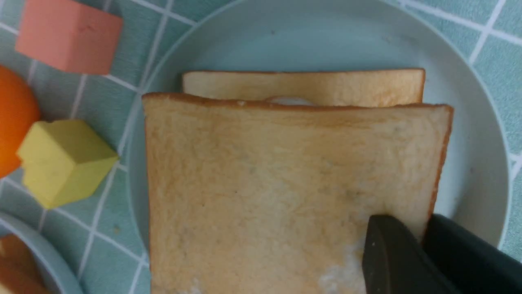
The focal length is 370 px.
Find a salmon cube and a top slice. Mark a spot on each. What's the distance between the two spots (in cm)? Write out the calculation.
Salmon cube: at (67, 36), depth ≈ 20.7 cm
Top slice: at (264, 196), depth ≈ 11.4 cm
Offset across the image ≈ 13.5 cm
Depth offset = 20.7 − 11.4 = 9.3 cm
Distance = √(offset across the image² + depth offset²) = √(13.5² + 9.3²) = 16.4 cm
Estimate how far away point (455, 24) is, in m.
0.18
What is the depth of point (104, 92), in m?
0.24
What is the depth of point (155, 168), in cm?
12.0
